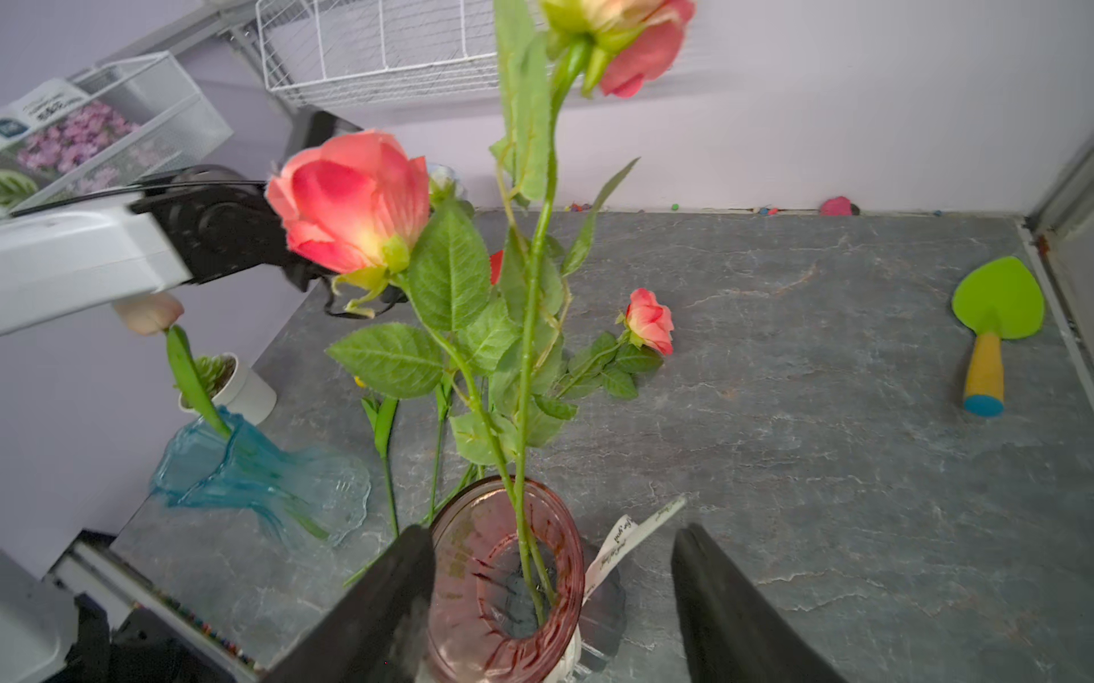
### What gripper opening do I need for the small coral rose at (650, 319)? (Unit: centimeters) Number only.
6.1

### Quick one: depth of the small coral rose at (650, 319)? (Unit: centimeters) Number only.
48.2

